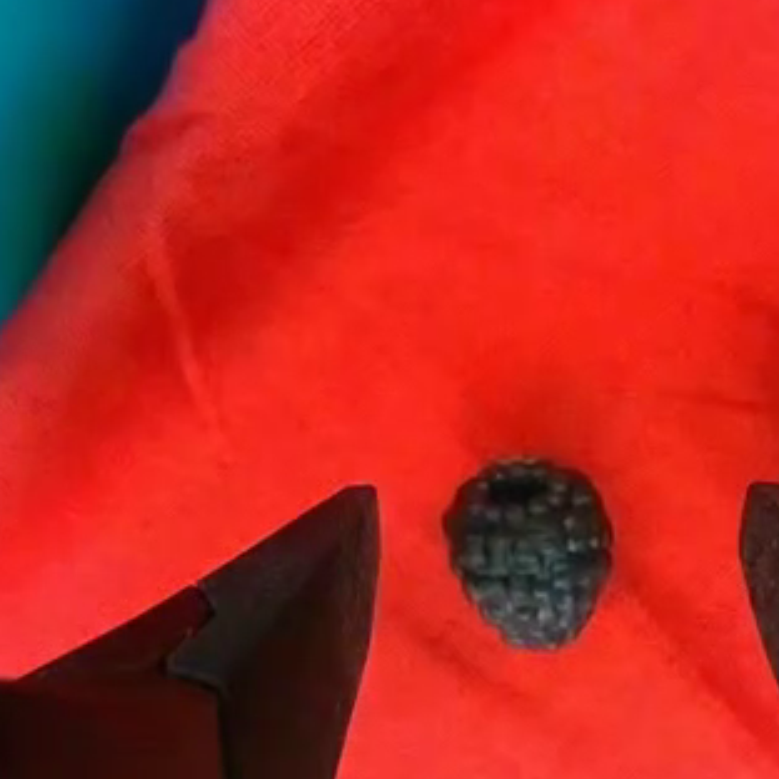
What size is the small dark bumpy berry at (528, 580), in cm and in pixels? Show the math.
Physical size ≈ 2.8 cm
Edges: (528, 460), (528, 647)
Size in pixels = 647 − 460 = 187 px
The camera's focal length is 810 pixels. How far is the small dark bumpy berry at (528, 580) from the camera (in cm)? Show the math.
Distance = focal length × physical size / size in pixels = 810 × 2.8 / 187 = 12.1 cm
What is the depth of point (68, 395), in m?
0.133
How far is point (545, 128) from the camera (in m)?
0.127
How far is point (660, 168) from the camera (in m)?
0.126
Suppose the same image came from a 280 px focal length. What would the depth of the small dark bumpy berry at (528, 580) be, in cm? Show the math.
Distance = focal length × physical size / size in pixels = 280 × 2.8 / 187 = 4.2 cm
